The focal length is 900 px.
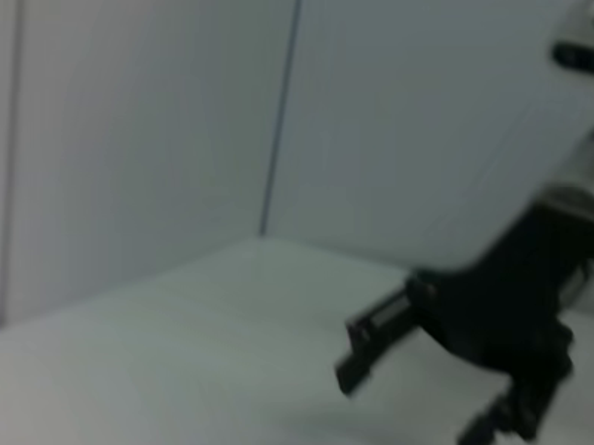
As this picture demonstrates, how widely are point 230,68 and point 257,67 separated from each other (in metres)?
0.04

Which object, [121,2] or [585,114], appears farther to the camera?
[585,114]

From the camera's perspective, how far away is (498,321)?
0.40m

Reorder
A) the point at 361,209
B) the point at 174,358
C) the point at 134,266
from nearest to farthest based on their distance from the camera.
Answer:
1. the point at 174,358
2. the point at 134,266
3. the point at 361,209

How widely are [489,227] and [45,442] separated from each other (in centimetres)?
46.3

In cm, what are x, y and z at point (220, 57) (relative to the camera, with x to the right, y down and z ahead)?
(-5.9, -12.8, 70.5)

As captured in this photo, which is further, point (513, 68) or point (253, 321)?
point (513, 68)

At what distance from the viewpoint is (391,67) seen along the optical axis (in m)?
0.79

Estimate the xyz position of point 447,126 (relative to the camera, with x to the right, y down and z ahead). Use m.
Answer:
(0.127, -0.081, 0.784)

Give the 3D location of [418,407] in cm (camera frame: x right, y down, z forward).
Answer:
(7.3, 11.1, 54.6)

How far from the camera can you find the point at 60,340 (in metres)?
0.57

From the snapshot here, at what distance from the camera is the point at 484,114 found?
771 millimetres

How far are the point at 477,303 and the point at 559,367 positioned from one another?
4.3 centimetres

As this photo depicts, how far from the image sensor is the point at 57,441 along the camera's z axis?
0.45 m

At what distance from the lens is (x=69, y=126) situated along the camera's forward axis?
570 millimetres

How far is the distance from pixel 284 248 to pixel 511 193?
20.2 cm

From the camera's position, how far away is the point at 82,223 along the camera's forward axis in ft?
1.99

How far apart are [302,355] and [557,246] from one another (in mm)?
231

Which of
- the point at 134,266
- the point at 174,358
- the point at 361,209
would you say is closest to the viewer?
the point at 174,358

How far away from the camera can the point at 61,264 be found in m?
0.60

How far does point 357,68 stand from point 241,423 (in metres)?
0.40

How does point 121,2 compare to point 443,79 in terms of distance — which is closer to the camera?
point 121,2

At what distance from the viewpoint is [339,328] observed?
0.65m
